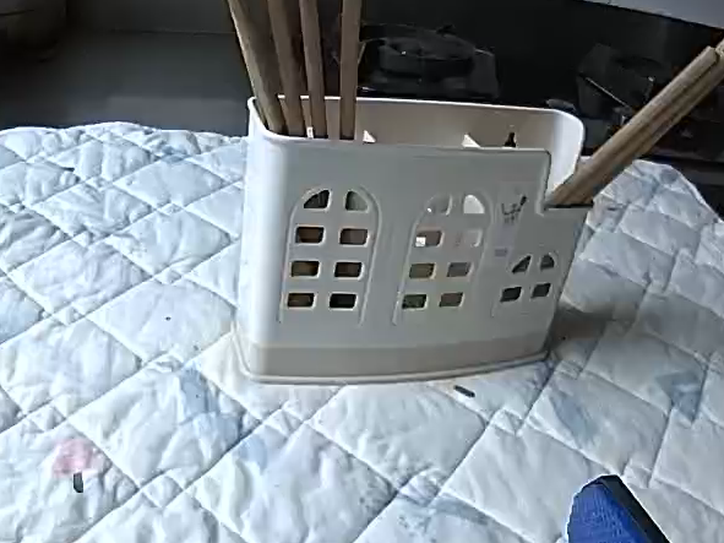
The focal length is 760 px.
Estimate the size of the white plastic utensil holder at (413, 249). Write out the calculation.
Actual span: about 15.6 cm
Edge pixels: (407, 379), (419, 101)
Apparent span = sqrt((419 - 407)^2 + (379 - 101)^2) = 278 px
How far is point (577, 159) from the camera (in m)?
0.415
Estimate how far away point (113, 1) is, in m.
1.128
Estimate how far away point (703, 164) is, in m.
0.880
